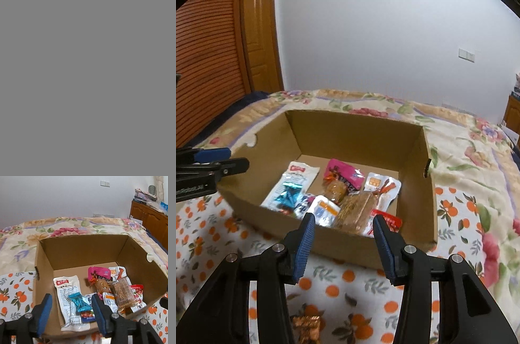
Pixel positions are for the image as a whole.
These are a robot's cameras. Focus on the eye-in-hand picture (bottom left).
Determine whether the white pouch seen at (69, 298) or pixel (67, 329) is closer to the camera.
pixel (67, 329)
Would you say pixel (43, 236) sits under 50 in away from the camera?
yep
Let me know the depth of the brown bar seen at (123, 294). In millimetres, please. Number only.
245
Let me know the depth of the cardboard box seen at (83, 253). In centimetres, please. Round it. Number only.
34
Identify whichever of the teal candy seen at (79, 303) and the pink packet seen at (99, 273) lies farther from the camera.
pink packet
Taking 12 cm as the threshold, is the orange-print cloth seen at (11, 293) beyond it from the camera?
yep
